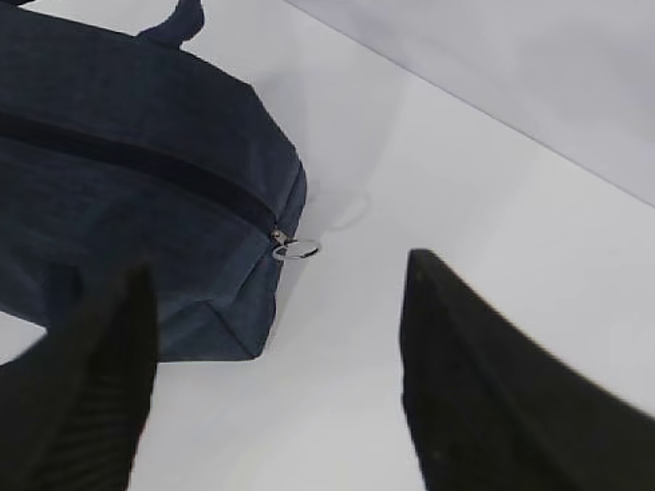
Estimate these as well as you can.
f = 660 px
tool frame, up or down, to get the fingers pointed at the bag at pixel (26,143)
down

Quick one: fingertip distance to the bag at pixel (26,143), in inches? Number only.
8.0

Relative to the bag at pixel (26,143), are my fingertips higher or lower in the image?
lower

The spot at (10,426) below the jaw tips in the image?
yes

